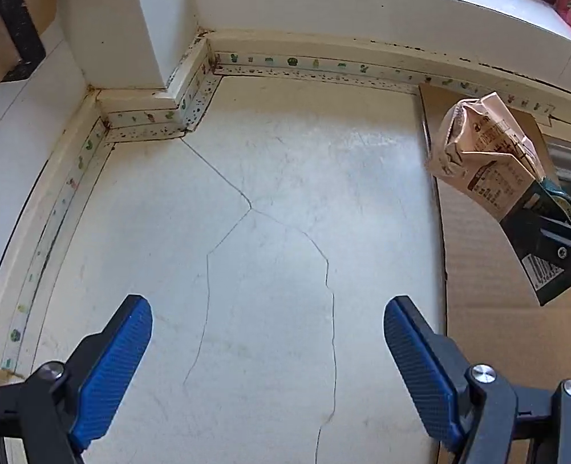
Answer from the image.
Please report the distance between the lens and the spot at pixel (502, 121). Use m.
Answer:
0.144
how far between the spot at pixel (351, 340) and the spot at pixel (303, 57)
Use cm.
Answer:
29.0
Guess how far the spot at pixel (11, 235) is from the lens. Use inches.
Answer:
8.8
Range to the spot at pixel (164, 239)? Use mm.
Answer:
270
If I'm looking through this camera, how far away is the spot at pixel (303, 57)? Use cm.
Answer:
35.1
